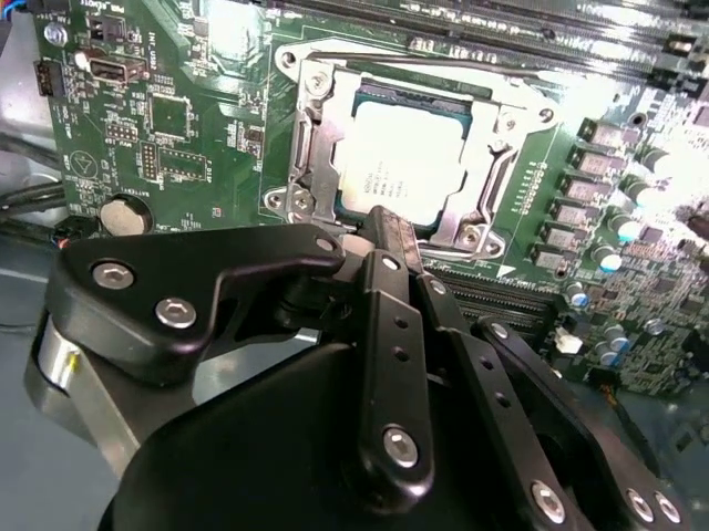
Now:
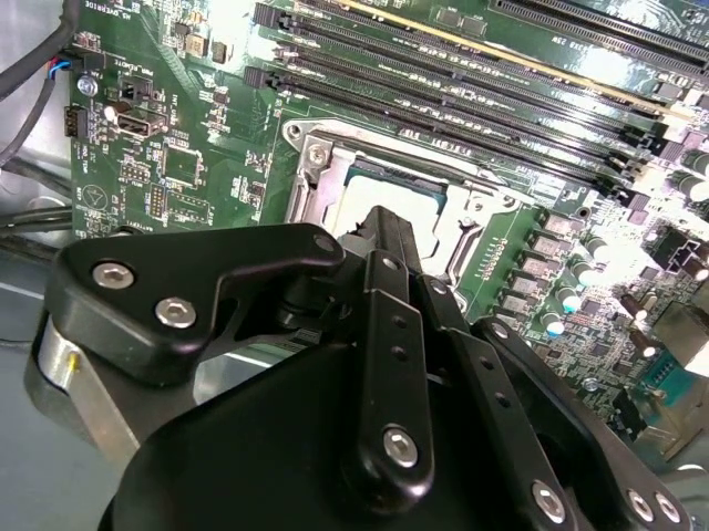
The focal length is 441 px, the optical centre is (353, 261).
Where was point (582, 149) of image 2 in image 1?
[633, 37]
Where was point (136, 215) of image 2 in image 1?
[130, 180]
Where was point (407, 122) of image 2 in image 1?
[418, 29]
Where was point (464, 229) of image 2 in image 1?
[496, 155]
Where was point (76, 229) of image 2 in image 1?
[70, 203]
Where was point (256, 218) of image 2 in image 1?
[258, 169]
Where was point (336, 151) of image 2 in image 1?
[338, 75]
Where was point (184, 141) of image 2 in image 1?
[169, 87]
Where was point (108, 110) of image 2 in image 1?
[78, 56]
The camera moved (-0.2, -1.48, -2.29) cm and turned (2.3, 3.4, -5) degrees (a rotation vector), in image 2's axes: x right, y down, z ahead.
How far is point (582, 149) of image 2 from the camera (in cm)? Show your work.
In image 1: (633, 37)
Lens distortion: small
With the camera's turn undone = (633, 37) rotated by (-2.3, -3.4, 5) degrees = (610, 89)
Parallax in y = 89 - 149 = -60 px
Pixels from centre = 89 - 261 = -172 px
Depth = (focal length × move down - pixels from centre × move ahead) / parallax = (441 × (-1.48) - (-172) × (-2.29)) / (-60) = (-652.68 - 393.88) / (-60) = -1046.56 / (-60) = 17.4 cm
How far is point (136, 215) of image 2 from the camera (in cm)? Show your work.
In image 1: (130, 180)
Lens distortion: small
With the camera's turn undone = (130, 180) rotated by (-2.3, -3.4, 5) degrees = (105, 175)
Parallax in y = 175 - 215 = -40 px
Pixels from centre = 175 - 261 = -86 px
Depth = (focal length × move down - pixels from centre × move ahead) / parallax = (441 × (-1.48) - (-86) × (-2.29)) / (-40) = (-652.68 - 196.94) / (-40) = -849.62 / (-40) = 21.2 cm
